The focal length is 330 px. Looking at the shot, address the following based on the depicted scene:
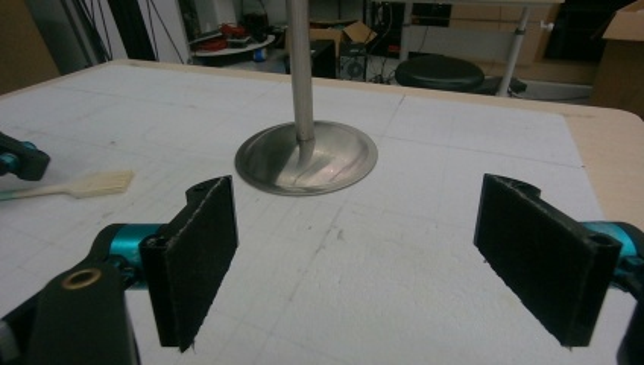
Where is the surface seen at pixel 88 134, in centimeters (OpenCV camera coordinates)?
(-28.9, -5.9, 40.7)

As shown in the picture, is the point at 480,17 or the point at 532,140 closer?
the point at 532,140

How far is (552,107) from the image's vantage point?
42.5 centimetres

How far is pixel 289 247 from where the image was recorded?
24.1 cm

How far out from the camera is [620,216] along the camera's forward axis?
0.832 feet

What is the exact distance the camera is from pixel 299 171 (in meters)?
0.312

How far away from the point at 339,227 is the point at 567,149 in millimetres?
260

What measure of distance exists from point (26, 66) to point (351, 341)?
84.69 inches

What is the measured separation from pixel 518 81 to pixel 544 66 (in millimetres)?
162

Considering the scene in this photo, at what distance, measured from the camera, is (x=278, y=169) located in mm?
315

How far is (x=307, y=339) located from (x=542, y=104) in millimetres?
434

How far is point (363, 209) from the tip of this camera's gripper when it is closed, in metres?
0.162

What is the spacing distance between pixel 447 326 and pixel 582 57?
2.537m

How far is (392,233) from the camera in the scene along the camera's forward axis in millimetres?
248

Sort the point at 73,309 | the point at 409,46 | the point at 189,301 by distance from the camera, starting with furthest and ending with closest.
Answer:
the point at 409,46 > the point at 189,301 > the point at 73,309

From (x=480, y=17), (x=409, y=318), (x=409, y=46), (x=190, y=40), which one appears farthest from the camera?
(x=190, y=40)

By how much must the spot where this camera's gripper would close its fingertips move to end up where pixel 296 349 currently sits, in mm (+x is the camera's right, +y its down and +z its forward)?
(-22, 84, 67)

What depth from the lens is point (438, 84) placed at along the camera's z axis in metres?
1.099

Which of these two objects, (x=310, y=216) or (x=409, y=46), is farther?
(x=409, y=46)

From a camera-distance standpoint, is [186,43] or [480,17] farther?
[186,43]

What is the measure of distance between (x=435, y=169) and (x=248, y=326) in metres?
0.217

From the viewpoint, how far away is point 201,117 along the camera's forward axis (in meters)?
0.433

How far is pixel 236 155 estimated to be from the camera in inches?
13.56

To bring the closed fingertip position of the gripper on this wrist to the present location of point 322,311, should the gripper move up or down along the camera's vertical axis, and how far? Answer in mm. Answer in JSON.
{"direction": "down", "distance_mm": 71}

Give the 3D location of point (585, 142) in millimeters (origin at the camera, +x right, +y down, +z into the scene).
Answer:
(279, -42, 347)

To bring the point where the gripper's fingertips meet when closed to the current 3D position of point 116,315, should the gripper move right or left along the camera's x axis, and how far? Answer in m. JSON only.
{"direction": "left", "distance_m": 0.039}

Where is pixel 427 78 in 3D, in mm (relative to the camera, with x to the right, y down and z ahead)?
(358, -351, 1117)
